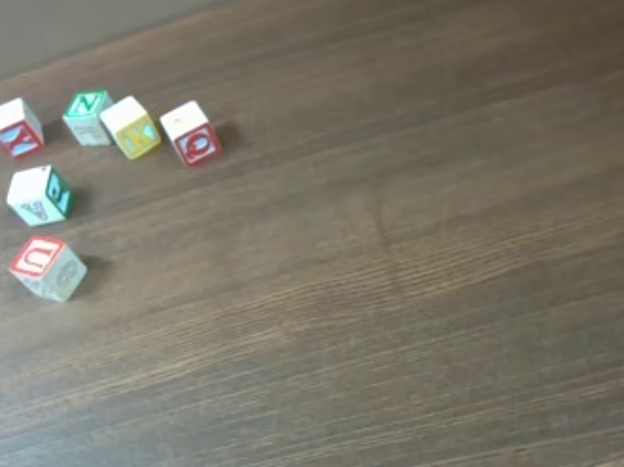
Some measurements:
Tell me if the cat block located at (50,271) would slide into a 0.03 m opening without touching the sides.
no

Along the viewing direction, how far away is the cat block located at (50,271)?
0.399 m

